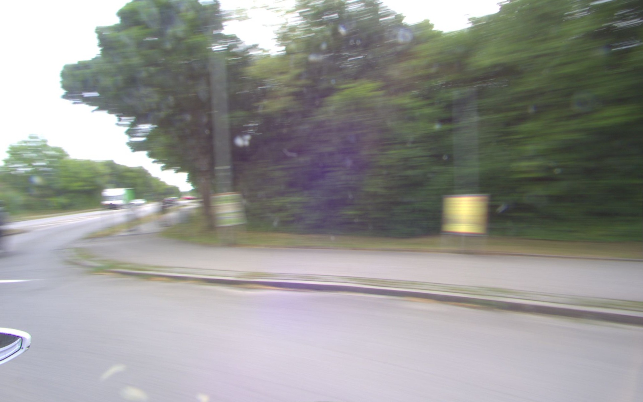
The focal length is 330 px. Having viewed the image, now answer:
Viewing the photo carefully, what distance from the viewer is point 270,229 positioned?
11787 millimetres

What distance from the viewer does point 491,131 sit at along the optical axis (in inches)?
351

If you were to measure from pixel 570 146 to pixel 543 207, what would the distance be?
1.63 metres

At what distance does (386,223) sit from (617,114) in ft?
17.7

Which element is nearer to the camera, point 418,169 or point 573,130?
point 573,130

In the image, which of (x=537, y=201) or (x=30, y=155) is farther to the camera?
(x=30, y=155)

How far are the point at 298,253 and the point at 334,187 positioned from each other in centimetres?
263

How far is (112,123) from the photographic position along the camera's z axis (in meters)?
14.3

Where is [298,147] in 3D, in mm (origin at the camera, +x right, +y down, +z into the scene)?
(-867, -2114, 12141)

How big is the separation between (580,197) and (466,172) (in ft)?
8.30

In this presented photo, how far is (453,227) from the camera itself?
716cm

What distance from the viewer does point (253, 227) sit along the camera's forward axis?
1229cm

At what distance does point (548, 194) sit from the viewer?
7.63 meters

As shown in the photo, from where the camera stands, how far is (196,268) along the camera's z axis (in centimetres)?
702

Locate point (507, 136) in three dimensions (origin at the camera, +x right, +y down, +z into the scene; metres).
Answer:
(5.13, -1.88, 9.07)

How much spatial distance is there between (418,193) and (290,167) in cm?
553

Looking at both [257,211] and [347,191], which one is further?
[257,211]

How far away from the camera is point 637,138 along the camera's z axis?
6.93m

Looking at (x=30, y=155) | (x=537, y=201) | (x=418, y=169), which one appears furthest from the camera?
(x=30, y=155)

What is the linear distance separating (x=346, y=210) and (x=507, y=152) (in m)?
4.67

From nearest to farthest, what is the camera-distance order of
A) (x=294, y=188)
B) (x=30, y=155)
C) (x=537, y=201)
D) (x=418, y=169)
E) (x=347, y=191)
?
(x=537, y=201), (x=418, y=169), (x=347, y=191), (x=294, y=188), (x=30, y=155)

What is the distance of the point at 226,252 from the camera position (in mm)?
8703

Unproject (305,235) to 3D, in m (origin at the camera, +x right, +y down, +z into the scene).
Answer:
(-0.52, 0.88, 10.69)
